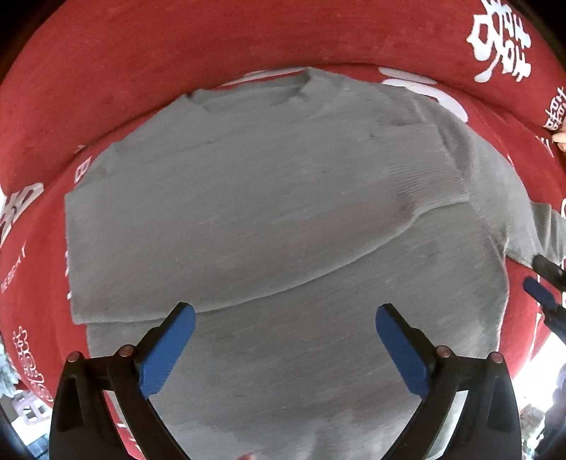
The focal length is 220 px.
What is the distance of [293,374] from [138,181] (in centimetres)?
25.6

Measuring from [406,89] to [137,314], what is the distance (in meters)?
0.43

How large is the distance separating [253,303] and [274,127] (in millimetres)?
172

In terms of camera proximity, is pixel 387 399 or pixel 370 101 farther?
pixel 370 101

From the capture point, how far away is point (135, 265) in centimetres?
18.7

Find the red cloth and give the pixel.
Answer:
(177, 53)

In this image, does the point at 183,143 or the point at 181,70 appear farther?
the point at 183,143

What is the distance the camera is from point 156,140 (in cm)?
21.5

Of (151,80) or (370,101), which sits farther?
(370,101)

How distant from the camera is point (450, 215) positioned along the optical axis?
194 millimetres

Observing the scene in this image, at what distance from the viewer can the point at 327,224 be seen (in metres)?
0.19

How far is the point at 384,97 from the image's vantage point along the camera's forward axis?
0.21 m

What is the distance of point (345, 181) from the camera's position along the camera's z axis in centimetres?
19.7

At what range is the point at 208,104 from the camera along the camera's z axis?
0.719ft

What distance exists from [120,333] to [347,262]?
0.25 metres

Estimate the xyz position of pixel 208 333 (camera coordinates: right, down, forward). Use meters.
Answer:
(-0.067, 0.082, 0.172)

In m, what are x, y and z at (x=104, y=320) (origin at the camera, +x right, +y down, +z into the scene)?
(-0.215, 0.096, 0.181)

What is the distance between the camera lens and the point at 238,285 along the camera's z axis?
0.586 ft
